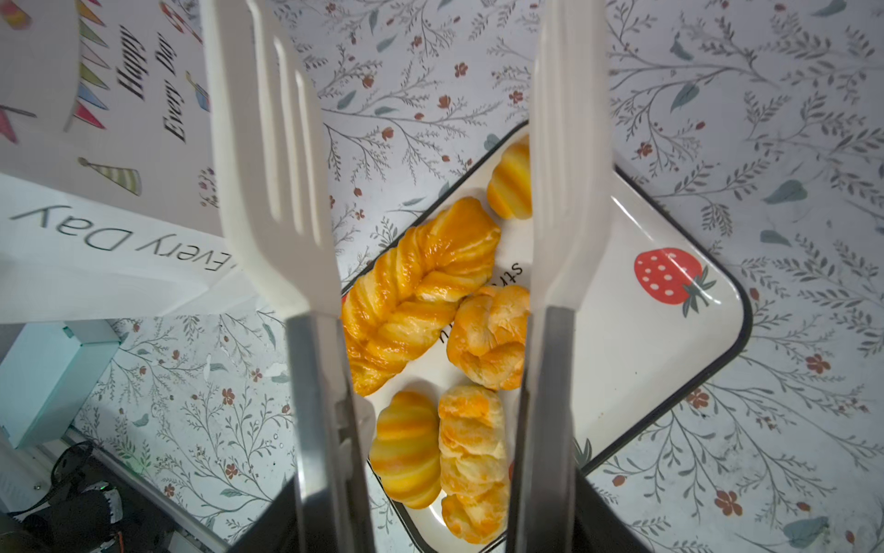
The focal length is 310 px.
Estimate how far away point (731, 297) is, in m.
0.255
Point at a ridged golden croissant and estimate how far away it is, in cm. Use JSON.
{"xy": [400, 304], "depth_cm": 30.8}
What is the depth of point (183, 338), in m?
0.399
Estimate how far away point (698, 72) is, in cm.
29.8
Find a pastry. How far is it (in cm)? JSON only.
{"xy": [489, 331], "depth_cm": 26.8}
